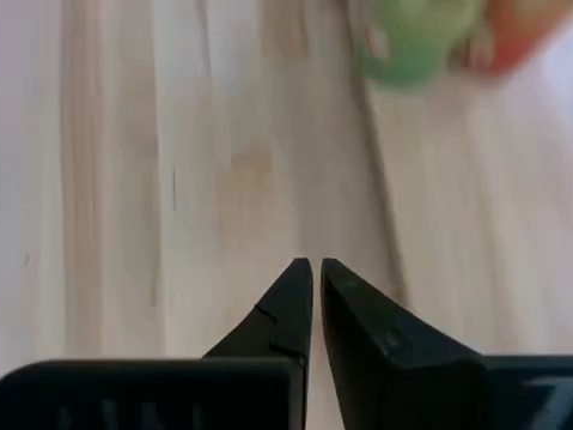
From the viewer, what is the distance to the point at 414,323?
0.068 meters

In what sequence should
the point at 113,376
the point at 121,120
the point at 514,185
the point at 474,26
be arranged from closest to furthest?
1. the point at 113,376
2. the point at 474,26
3. the point at 514,185
4. the point at 121,120

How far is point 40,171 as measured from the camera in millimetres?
298

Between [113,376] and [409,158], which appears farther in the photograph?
[409,158]

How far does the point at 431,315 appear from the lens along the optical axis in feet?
0.813

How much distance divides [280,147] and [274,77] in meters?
0.064

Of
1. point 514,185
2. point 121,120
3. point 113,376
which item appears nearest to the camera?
point 113,376

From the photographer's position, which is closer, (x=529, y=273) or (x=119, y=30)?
(x=529, y=273)

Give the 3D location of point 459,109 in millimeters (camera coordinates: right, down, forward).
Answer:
(126, -77, 281)

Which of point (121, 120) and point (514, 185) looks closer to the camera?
point (514, 185)

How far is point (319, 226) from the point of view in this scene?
300mm

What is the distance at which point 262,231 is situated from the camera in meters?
0.297

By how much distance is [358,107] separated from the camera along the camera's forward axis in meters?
0.325

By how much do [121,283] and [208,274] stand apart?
0.207ft

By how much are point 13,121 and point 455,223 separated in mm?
343

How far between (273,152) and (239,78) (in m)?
0.072

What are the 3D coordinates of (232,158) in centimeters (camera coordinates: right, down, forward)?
(-4.3, -4.5, 30.9)

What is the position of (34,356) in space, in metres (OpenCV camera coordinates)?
(-0.175, 0.098, 0.268)

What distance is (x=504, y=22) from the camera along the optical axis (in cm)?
23.2

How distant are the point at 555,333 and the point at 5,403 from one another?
298 millimetres

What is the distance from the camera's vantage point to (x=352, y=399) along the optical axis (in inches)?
2.96

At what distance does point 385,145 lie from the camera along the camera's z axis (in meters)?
0.273
